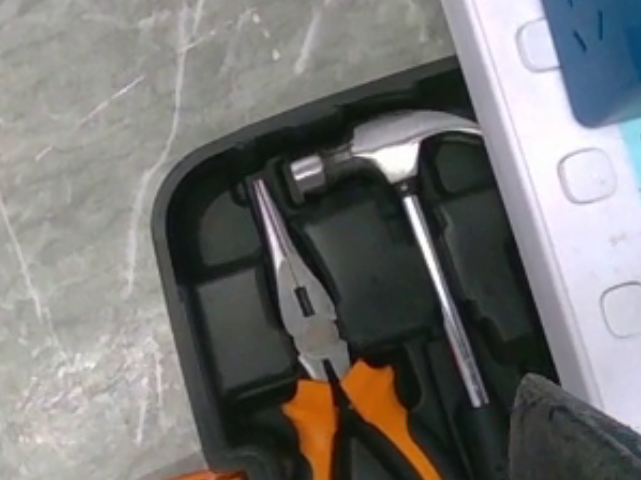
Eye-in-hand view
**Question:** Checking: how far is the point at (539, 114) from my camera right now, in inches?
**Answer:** 11.2

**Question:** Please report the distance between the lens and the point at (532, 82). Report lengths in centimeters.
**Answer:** 28.6

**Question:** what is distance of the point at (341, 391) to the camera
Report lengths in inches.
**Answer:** 12.5

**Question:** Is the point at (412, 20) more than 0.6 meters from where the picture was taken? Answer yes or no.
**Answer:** no

